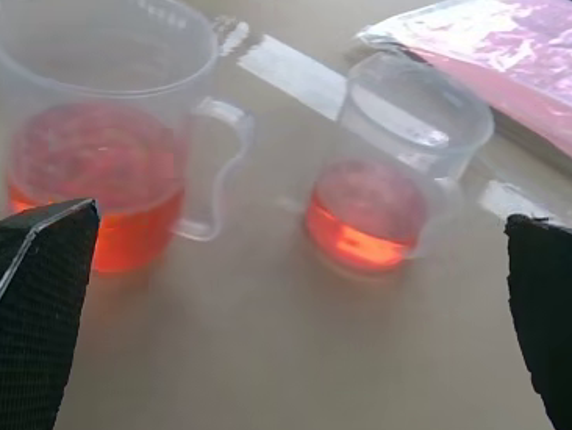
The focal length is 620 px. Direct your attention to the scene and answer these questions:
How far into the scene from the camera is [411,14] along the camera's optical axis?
54.3cm

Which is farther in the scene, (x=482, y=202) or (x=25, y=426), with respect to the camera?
(x=482, y=202)

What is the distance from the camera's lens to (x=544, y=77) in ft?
1.596

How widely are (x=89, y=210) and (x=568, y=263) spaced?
0.229ft

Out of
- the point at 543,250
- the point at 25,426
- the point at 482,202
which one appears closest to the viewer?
the point at 25,426

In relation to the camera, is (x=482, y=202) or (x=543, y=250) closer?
(x=543, y=250)

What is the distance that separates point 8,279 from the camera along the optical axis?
0.216 ft

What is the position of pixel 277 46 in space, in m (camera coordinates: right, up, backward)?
(-0.009, 0.131, -0.474)

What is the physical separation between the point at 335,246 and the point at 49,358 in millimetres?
246

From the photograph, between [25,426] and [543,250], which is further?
[543,250]

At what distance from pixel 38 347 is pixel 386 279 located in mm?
257

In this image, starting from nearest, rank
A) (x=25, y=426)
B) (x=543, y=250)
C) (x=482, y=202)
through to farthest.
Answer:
(x=25, y=426) < (x=543, y=250) < (x=482, y=202)

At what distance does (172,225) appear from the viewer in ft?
0.956

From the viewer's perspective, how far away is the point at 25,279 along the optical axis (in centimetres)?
7.0

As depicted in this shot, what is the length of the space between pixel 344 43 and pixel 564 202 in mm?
209

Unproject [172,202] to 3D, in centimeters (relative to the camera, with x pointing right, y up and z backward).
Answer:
(-5.2, 0.6, -27.4)

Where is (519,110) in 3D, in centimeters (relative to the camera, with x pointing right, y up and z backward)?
(16.7, 7.7, -45.9)

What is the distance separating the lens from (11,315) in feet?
0.216

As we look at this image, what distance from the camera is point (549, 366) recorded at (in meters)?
0.089

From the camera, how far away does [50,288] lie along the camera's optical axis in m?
0.078

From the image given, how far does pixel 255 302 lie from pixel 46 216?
210 mm

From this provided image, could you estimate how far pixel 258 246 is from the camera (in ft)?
1.029

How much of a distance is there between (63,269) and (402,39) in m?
0.459
